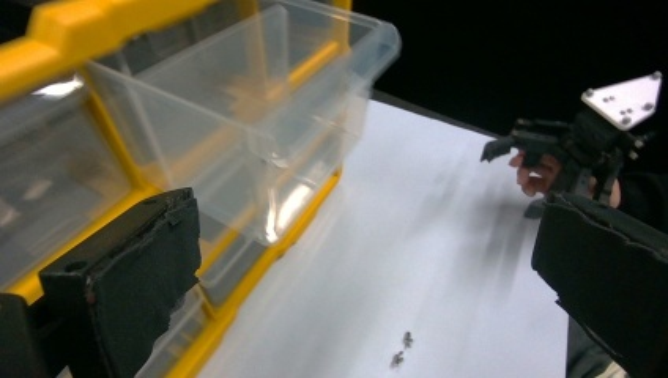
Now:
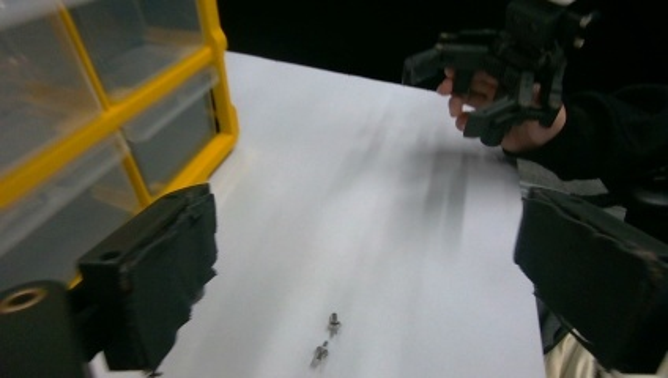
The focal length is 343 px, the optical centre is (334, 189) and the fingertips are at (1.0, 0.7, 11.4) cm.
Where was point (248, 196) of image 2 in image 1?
[346, 228]
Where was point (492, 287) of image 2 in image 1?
[531, 331]
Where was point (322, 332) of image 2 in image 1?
[399, 344]
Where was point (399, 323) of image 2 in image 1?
[456, 347]
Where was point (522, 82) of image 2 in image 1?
[580, 176]
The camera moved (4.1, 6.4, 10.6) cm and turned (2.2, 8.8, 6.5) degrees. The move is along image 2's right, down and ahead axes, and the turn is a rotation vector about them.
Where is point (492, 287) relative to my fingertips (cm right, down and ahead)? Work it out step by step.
Match in image 1: (531, 331)
Lens distortion: small
With the camera's turn undone = (531, 331) rotated by (-2.2, -8.8, -6.5) degrees = (483, 316)
Disparity in y = 316 - 287 = 29 px
Pixels from centre = 316 - 189 = 127 px
Depth = (focal length · move down - pixels from centre · move ahead) / disparity = (343 · 6.4 - 127 · 10.6) / 29 = (2195.2 - 1346.2) / 29 = 849 / 29 = 29.3 cm
Right of the camera = (x - centre x) · depth / focal length = (492 - 334) · 29.3 / 343 = 13.5 cm
Down from the camera = (y - centre y) · depth / focal length = (287 - 189) · 29.3 / 343 = 8.4 cm
From the fingertips = (right, down, depth) - fingertips = (13.5, 8.4, 29.3) - (1.0, 0.7, 11.4) = (12.5, 7.7, 17.9) cm
Between the fingers? no
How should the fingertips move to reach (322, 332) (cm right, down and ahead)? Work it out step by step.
Match in image 1: (399, 344)
Lens distortion: small
With the camera's turn undone = (399, 344) rotated by (-2.2, -8.8, -6.5) degrees = (364, 351)
Disparity in x = 364 - 322 = 42 px
Pixels from centre = 364 - 334 = 30 px
Depth = (focal length · move right - pixels from centre · move ahead) / disparity = (343 · 4.1 - 30 · 10.6) / 42 = (1406.3 - 318) / 42 = 1088.3 / 42 = 25.9 cm
Right of the camera = (x - centre x) · depth / focal length = (322 - 334) · 25.9 / 343 = -0.9 cm
Down from the camera = (y - centre y) · depth / focal length = (332 - 189) · 25.9 / 343 = 10.8 cm
From the fingertips = (right, down, depth) - fingertips = (-0.9, 10.8, 25.9) - (1.0, 0.7, 11.4) = (-1.9, 10.1, 14.5) cm
Between the fingers? no
